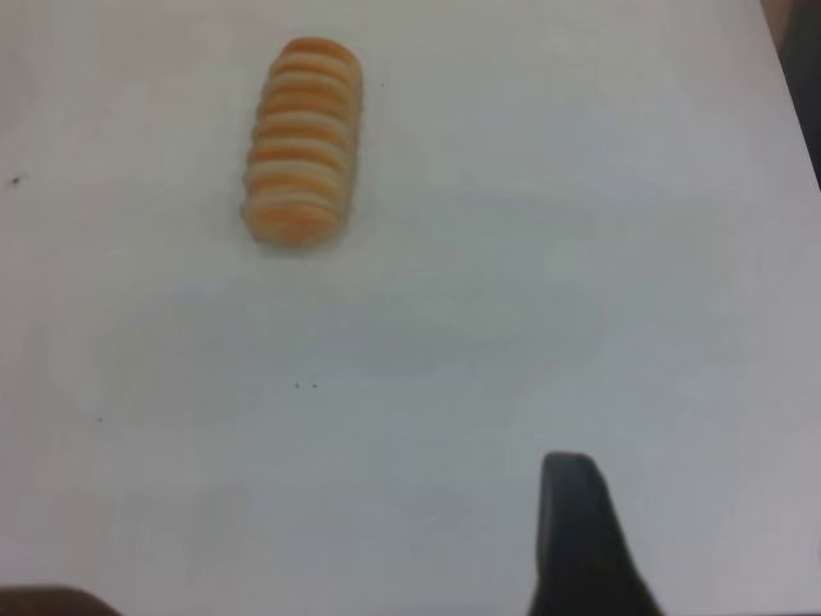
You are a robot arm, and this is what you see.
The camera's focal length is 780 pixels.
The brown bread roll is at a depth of 17.8 in.
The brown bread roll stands 1.8 in high.
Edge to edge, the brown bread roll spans 2.5 in.
